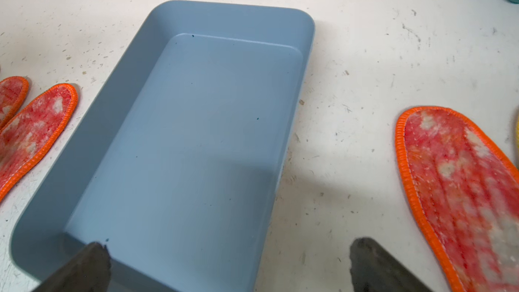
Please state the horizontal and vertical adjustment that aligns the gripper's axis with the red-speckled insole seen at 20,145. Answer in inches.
Left: 9.0 inches / down: 2.5 inches

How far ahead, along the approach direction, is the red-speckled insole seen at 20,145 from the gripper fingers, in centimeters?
Roughly 16.9 centimeters

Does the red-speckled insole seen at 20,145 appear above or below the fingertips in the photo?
Above

